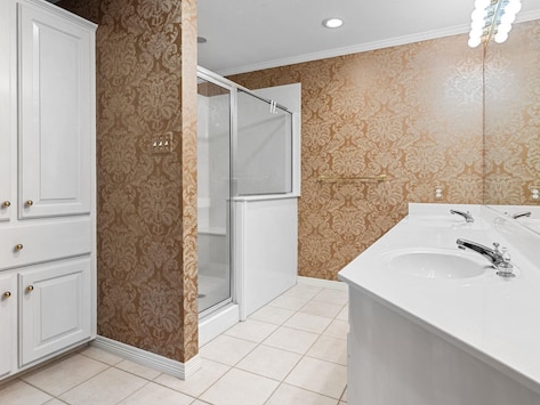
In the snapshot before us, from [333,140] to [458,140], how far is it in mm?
1067

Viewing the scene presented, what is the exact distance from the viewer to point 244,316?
8.31 ft

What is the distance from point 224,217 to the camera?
253 cm

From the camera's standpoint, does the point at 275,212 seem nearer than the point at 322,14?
No

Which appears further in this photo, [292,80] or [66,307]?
[292,80]

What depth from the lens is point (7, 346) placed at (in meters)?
1.62

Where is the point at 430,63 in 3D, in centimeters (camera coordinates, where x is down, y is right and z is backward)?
(-120, 138, -275)

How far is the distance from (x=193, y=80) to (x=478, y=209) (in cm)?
235

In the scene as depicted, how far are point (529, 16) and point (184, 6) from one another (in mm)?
1607

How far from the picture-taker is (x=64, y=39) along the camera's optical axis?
1.82 meters

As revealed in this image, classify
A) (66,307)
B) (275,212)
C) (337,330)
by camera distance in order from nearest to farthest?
(66,307)
(337,330)
(275,212)

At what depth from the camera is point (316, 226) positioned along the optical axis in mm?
3321

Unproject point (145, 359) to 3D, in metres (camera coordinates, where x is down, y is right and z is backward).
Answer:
(0.90, -0.71, -1.89)

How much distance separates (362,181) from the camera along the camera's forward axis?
3.06m

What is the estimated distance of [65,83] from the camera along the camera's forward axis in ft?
6.03

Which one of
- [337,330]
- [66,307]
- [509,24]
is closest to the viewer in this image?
[509,24]

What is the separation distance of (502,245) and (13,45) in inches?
98.3

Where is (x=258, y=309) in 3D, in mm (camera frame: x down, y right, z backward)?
(895, -96, -2733)

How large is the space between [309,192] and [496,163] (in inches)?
65.0

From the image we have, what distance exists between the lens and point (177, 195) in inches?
68.4

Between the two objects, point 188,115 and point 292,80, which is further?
point 292,80

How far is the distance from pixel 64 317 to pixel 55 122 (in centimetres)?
111

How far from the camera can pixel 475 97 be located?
8.56 ft
